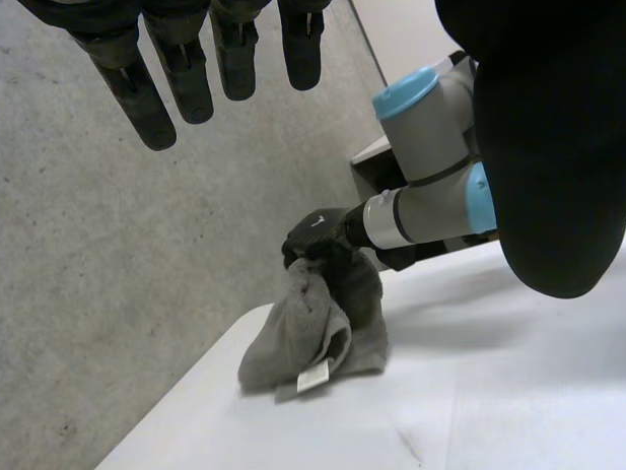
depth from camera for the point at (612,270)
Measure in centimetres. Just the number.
45.3

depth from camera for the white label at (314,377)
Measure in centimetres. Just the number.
49.1

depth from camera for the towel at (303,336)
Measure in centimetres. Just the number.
48.0

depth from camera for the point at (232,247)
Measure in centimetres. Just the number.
99.3

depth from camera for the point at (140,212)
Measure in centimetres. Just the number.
80.0

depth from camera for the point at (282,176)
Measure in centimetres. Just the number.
127.2

